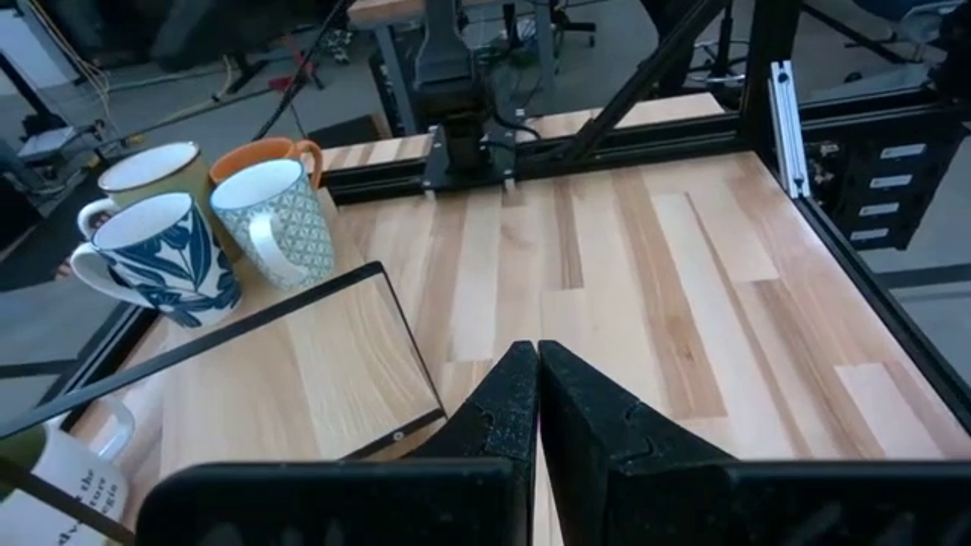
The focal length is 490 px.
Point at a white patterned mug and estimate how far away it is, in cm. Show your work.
Location: (264, 202)
Edge pixels: (239, 244), (318, 208)
Size in pixels = sqrt((318 - 239)^2 + (244 - 208)^2) = 87 px
Actual size: about 7.4 cm
Depth = focal length * actual size / size in pixels = 490 * 7.4 / 87 = 41.7 cm
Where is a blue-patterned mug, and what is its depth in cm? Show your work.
Location: (157, 244)
Edge pixels: (120, 213), (188, 327)
Size in pixels = sqrt((188 - 120)^2 + (327 - 213)^2) = 133 px
Actual size: about 11.7 cm
Depth = focal length * actual size / size in pixels = 490 * 11.7 / 133 = 43.1 cm
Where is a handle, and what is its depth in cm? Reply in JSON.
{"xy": [284, 267], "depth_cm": 44.2}
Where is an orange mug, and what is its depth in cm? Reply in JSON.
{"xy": [270, 149], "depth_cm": 50.2}
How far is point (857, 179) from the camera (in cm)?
60.6
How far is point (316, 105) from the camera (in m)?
3.566
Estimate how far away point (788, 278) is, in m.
0.437
